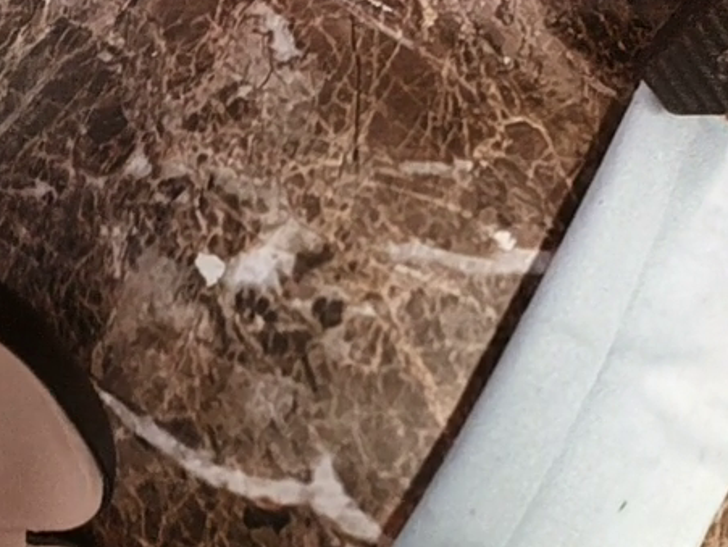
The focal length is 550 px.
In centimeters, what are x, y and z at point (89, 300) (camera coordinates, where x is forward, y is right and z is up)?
(9.5, -5.1, -0.4)

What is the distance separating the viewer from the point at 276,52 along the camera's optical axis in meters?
0.103

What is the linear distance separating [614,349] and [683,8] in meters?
0.068

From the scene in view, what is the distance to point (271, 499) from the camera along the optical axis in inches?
3.72

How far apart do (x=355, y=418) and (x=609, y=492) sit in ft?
0.183

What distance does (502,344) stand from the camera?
10.2cm

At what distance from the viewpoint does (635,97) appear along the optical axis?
110 mm

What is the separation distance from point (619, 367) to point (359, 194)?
0.205ft

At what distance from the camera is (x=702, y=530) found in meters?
0.102

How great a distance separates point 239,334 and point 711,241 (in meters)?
0.103

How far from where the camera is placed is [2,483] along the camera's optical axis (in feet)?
0.244

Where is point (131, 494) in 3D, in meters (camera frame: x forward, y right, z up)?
(0.092, -0.044, -0.040)

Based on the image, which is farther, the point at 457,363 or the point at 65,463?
the point at 457,363

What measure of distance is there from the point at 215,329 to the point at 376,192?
3.9cm

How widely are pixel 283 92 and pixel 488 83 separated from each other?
0.041 m

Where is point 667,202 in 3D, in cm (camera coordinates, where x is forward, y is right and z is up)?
(10.8, 6.6, 1.7)

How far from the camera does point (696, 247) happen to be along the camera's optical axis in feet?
0.356

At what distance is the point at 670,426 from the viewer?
0.341 ft

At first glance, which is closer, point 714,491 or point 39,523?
point 39,523

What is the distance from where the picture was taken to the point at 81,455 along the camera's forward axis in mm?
68

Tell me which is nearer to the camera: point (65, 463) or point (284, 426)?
point (65, 463)
